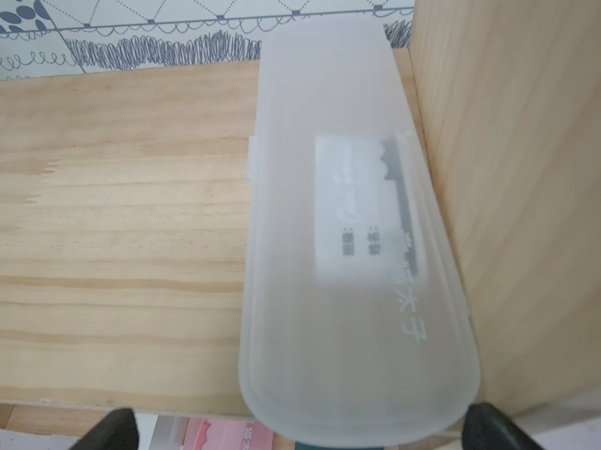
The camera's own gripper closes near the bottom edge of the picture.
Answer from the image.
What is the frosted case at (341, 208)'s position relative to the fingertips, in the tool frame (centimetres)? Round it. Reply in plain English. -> To bring the fingertips to the frosted case at (341, 208), the gripper must move 2 centimeters right, 3 centimeters up and 7 centimeters forward.
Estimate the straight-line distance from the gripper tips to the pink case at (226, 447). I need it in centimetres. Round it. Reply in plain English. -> The pink case at (226, 447) is located 24 centimeters from the end effector's fingertips.
